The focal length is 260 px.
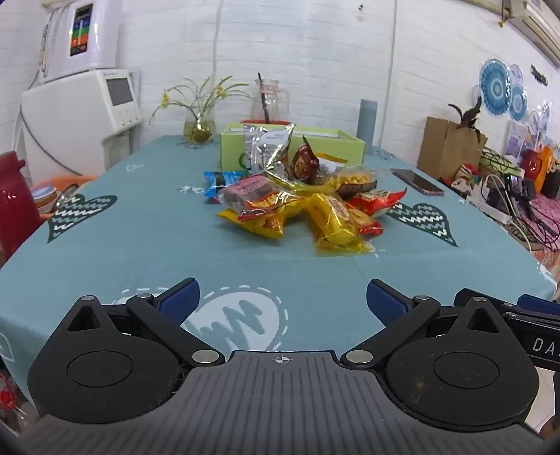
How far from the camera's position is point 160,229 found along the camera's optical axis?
32.2 centimetres

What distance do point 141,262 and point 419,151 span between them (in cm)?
114.2

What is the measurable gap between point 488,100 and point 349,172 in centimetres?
121.0

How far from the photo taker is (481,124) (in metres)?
0.99

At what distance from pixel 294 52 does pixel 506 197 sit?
0.92 m

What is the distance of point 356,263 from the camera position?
0.982 feet

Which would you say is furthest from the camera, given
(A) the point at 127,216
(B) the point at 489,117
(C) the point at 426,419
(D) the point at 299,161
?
(B) the point at 489,117

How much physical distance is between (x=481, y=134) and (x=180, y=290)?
1216mm

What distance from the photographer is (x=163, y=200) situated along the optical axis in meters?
0.40

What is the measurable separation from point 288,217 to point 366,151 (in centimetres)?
58.1

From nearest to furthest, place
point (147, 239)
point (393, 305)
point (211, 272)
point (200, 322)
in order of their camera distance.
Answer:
1. point (393, 305)
2. point (200, 322)
3. point (211, 272)
4. point (147, 239)

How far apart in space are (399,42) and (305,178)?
0.85 metres

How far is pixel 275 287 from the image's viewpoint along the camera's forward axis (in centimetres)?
25.5

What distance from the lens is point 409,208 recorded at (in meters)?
0.46

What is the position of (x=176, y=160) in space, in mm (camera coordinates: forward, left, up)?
(605, 273, 147)

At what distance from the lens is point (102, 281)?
223 millimetres

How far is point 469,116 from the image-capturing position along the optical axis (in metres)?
0.82

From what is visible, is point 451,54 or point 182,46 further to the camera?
point 451,54

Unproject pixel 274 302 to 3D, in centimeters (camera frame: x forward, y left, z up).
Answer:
(23.7, 1.0, -7.8)

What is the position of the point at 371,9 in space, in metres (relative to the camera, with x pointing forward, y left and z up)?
(0.732, -0.333, 0.816)

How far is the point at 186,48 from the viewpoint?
74.7cm

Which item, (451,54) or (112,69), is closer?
(112,69)

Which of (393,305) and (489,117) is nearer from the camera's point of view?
(393,305)
